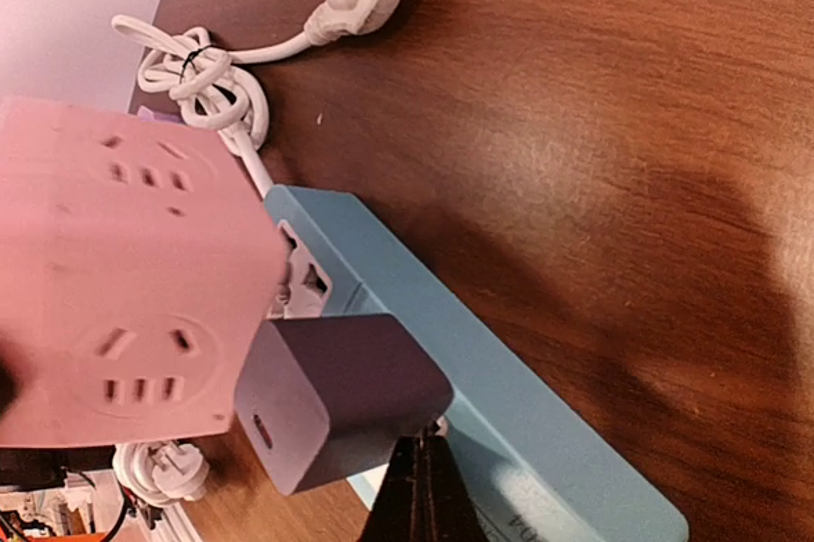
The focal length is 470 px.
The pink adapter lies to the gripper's left.
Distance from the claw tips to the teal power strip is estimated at 0.028 m.
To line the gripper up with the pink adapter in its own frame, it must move 0.055 m up.
